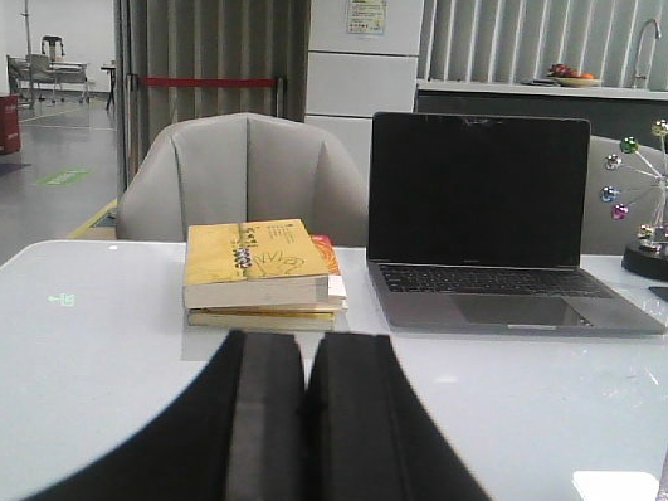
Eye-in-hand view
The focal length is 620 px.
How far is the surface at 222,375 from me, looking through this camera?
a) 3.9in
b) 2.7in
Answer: a
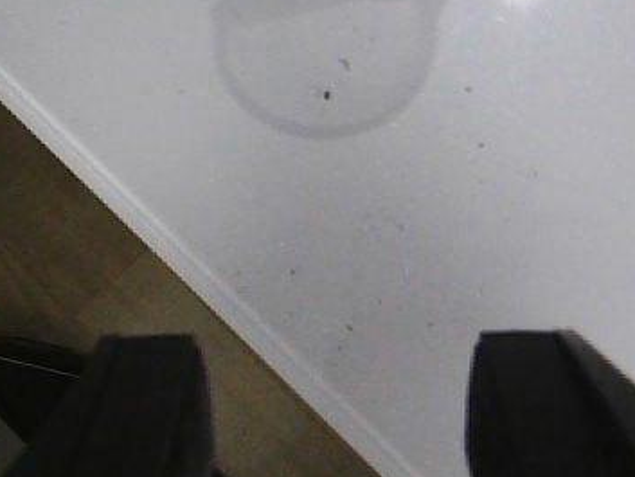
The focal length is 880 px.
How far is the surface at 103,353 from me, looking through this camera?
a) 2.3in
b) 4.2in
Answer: b
